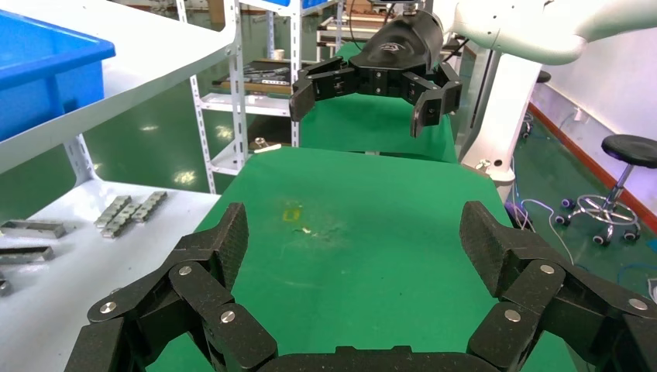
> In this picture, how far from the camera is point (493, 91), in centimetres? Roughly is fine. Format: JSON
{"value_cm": 146}
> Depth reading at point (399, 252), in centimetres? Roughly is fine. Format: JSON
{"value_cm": 56}
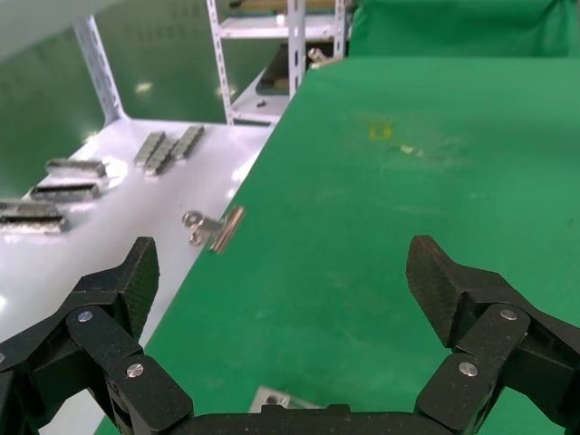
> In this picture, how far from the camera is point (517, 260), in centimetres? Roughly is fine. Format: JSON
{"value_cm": 40}
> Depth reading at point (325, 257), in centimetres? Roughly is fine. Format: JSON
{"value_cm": 41}
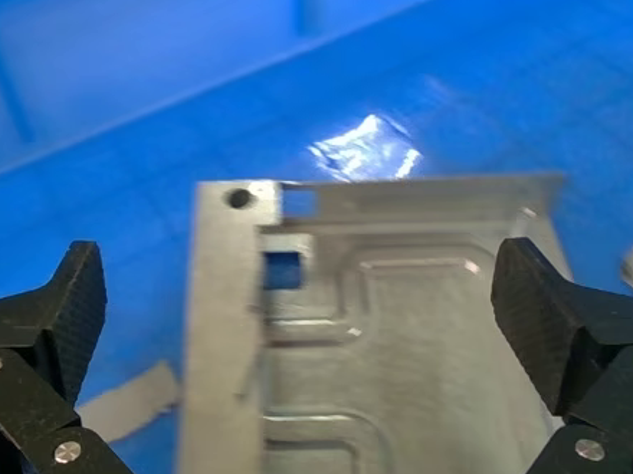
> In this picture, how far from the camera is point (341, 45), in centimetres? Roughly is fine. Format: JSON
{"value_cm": 33}
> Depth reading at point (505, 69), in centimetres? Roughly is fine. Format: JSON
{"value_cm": 32}
